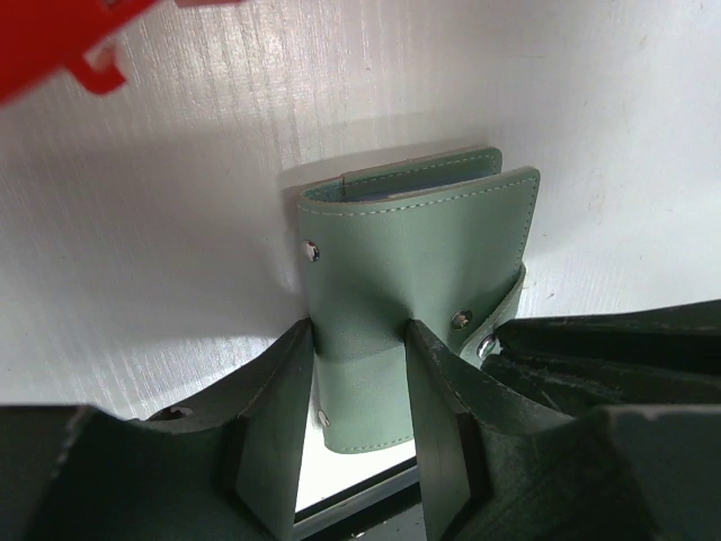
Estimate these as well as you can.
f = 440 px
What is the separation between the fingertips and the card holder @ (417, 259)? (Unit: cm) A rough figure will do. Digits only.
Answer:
4
